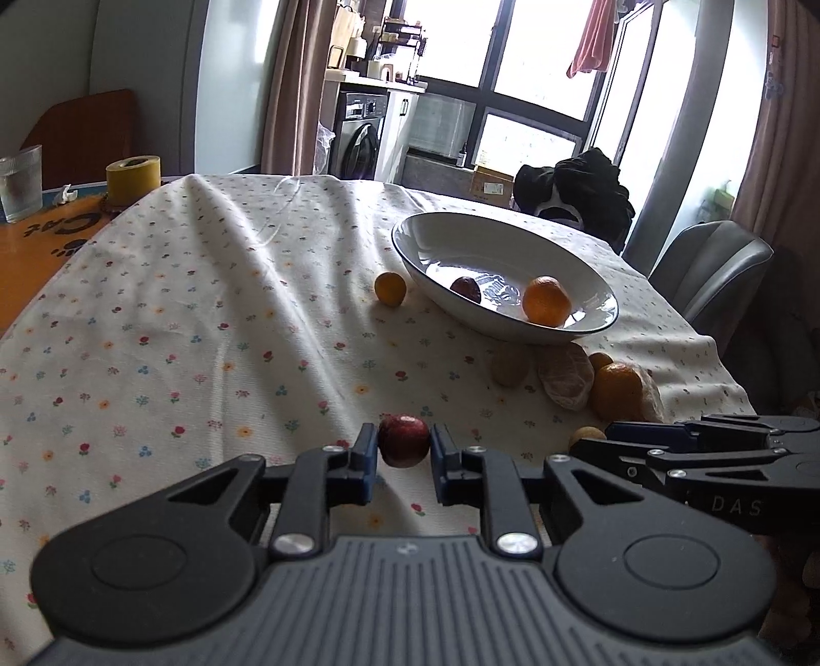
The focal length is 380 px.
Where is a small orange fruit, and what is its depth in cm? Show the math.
Position in the image: (391, 288)
Edge pixels: (374, 281), (405, 296)
Size in pixels = √((405 - 374)² + (296 - 281)²) = 34 px
Real size ≈ 2.6 cm
Distance = focal length × real size / size in pixels = 380 × 2.6 / 34 = 29.1 cm
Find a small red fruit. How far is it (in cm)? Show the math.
Position in the image: (404, 446)
Edge pixels: (404, 414), (404, 468)
Size in pixels = 468 - 414 = 54 px
Real size ≈ 2.0 cm
Distance = focal length × real size / size in pixels = 380 × 2.0 / 54 = 14.1 cm
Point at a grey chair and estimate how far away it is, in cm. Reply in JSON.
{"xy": [712, 267], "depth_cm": 91.1}
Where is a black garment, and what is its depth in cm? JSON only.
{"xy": [578, 189], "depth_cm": 113.3}
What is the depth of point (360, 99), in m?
1.548
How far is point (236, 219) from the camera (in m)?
0.343
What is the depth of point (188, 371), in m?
0.200
